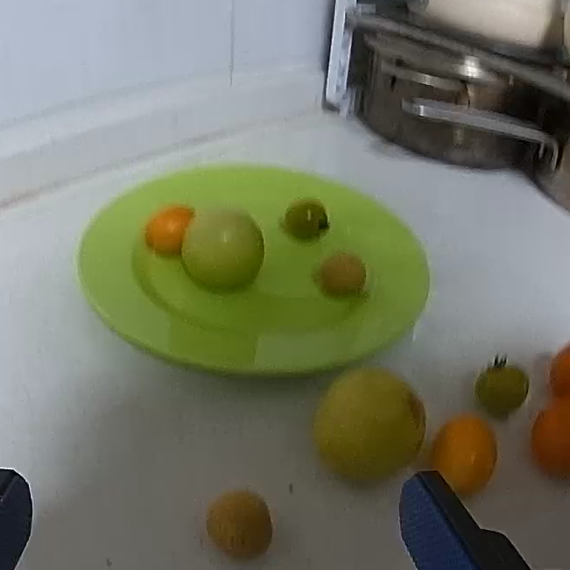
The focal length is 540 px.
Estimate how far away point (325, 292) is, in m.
0.318
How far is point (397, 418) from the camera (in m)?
0.205
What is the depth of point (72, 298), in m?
0.324
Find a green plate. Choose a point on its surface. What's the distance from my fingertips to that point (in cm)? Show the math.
Where the fingertips would meet: pixel (215, 471), depth ≈ 13.1 cm
Green plate: pixel (282, 324), depth ≈ 30.2 cm
Ahead = object depth − fingertip depth = 30.2 − 13.1 = 17.1 cm
Right of the fingertips ≈ 3.8 cm
Down from the fingertips ≈ -3.9 cm
Total distance = √(ahead² + right² + down²) = √(17.1² + 3.8² + (-3.9)²) = 17.9 cm
